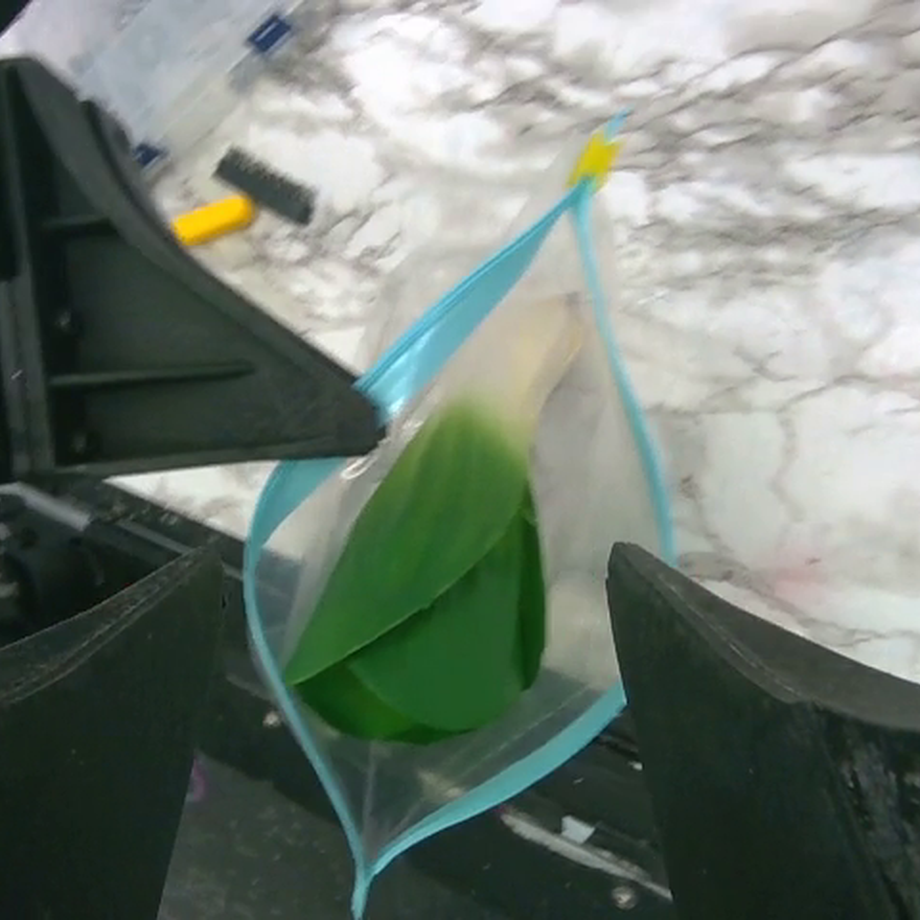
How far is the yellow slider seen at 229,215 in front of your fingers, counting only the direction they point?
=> ~35.3cm
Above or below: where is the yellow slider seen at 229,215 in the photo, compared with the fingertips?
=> Above
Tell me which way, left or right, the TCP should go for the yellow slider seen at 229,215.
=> Left
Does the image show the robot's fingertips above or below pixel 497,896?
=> Above
